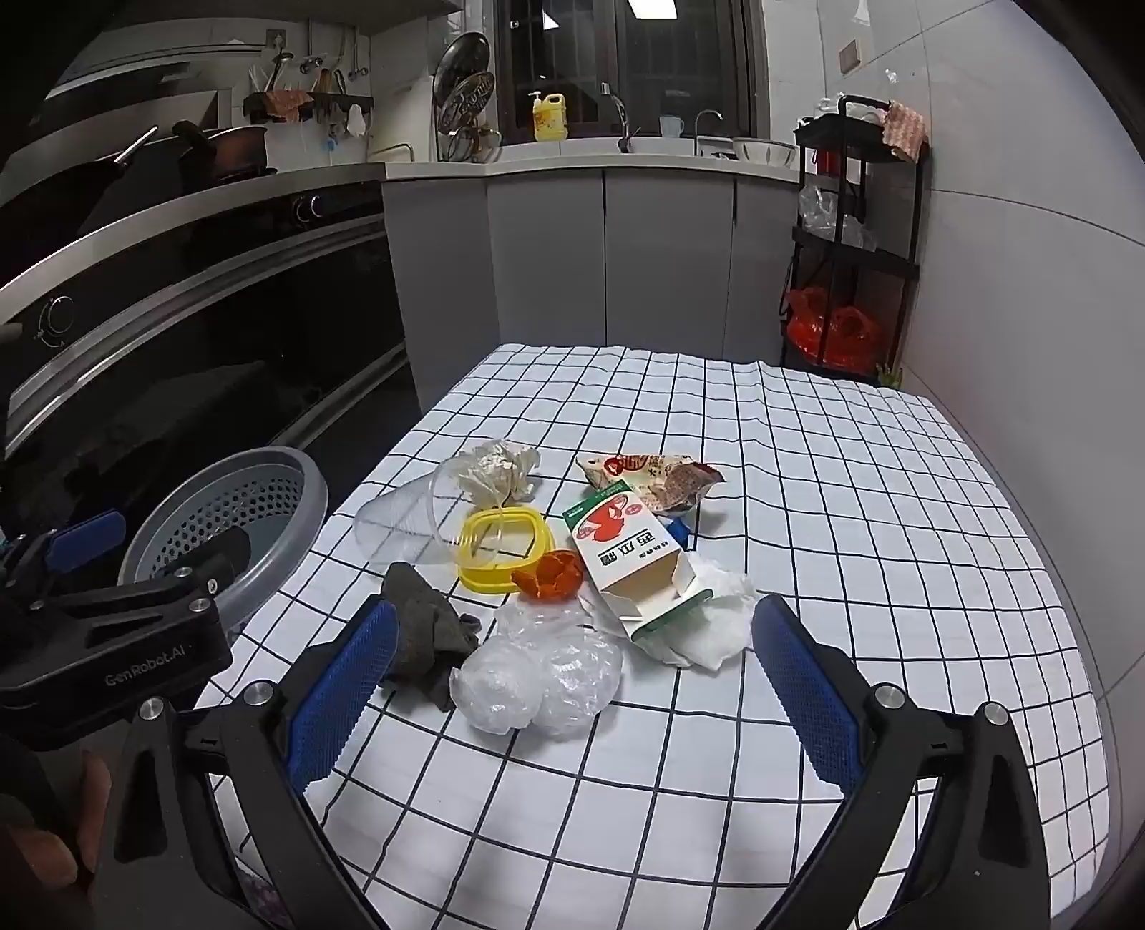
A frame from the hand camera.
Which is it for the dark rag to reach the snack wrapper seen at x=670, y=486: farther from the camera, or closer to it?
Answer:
farther
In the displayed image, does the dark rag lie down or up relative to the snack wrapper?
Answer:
down
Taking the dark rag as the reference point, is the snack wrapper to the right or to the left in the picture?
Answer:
right
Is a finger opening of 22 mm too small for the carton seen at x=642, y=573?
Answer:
yes
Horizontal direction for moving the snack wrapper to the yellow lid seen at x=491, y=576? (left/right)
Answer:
left
